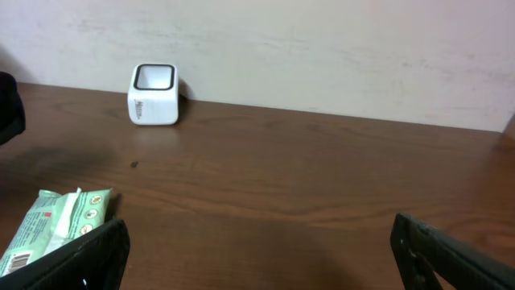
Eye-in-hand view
vertical offset of the barcode from the tool axis in the gripper's own frame?
down by 11.6cm
Left or right: where is the green packet relative to the jaws?
left
Is the barcode left or right of the gripper, and by how much?
left by 20.6cm
